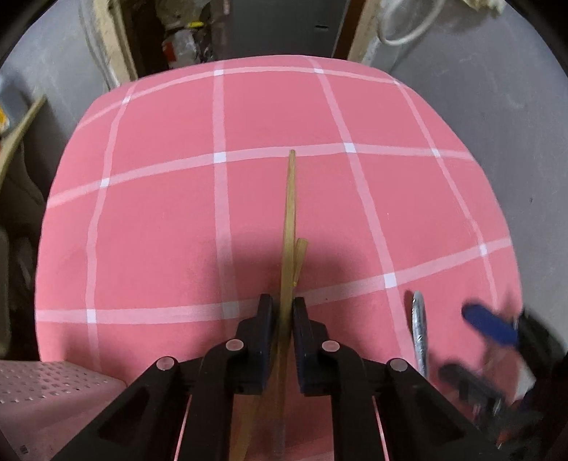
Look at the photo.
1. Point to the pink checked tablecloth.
(169, 226)
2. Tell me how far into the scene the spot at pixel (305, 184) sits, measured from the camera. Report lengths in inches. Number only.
6.8
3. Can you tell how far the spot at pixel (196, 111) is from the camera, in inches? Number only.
7.2
